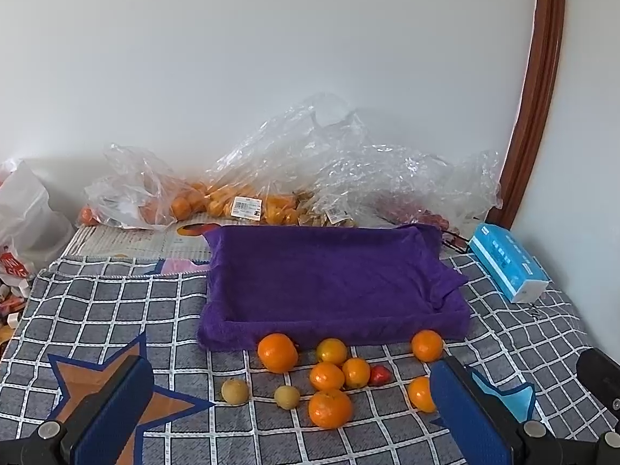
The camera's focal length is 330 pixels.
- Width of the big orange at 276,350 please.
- approx. 3.7 cm
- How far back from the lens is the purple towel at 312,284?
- approx. 46.5 cm
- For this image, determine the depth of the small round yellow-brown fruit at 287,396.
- approx. 30.5 cm
